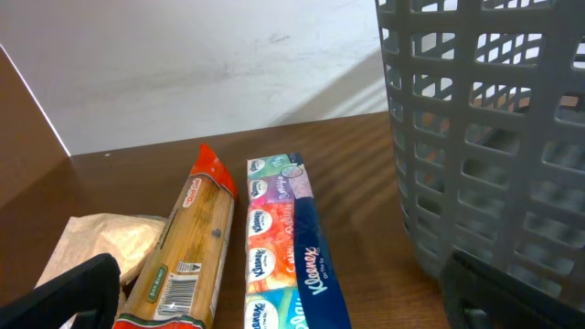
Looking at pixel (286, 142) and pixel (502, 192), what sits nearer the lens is pixel (502, 192).
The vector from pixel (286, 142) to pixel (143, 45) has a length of 0.323 metres.
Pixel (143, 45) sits 0.550 metres from the camera.
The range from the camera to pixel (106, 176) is 0.554 metres.
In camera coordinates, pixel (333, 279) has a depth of 0.225 metres.
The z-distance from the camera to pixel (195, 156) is 0.568 metres.
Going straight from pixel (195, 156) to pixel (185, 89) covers 0.141 metres.
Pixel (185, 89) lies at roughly 0.591 metres from the camera.
